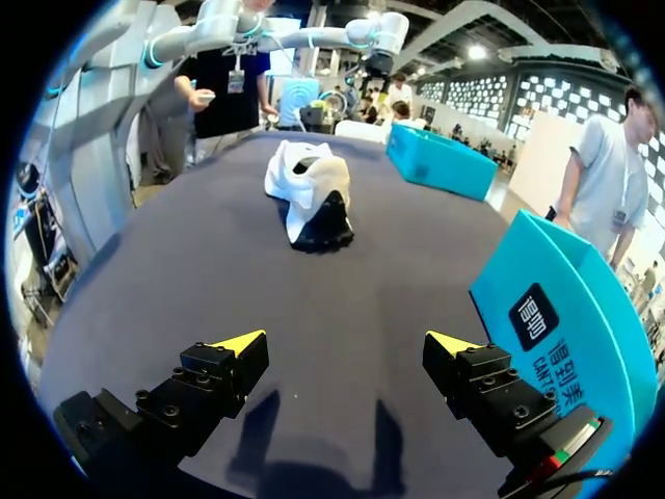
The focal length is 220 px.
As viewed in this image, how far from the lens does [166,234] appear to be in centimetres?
26.8

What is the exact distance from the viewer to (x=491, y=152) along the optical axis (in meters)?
4.823

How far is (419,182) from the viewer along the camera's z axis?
592mm

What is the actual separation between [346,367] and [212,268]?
19.8 cm

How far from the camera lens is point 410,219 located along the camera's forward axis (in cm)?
41.3

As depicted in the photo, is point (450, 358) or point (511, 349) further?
point (511, 349)

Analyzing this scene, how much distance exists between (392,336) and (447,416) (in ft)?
0.342

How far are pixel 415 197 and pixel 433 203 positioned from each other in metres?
0.050

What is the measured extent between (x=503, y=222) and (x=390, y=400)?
1.988ft

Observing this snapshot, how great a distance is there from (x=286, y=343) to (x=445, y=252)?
0.956ft

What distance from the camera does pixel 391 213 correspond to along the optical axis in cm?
42.0

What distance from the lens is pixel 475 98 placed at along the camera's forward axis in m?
4.460

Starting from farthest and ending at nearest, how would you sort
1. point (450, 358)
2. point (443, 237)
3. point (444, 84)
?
point (444, 84), point (443, 237), point (450, 358)

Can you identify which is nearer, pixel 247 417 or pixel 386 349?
pixel 247 417

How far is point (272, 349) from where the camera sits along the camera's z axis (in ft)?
0.593

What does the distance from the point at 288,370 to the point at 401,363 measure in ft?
0.351

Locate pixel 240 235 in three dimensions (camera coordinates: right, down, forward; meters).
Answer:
(-0.158, -0.030, 0.296)

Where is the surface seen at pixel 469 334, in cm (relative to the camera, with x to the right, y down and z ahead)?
(14.8, 9.5, 22.4)

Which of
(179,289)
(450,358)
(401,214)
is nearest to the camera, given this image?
(450,358)

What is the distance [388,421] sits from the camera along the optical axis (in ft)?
0.471

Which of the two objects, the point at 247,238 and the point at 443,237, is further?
the point at 443,237

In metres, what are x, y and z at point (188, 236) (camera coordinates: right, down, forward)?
(-0.246, -0.030, 0.274)

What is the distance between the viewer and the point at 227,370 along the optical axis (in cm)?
6.8
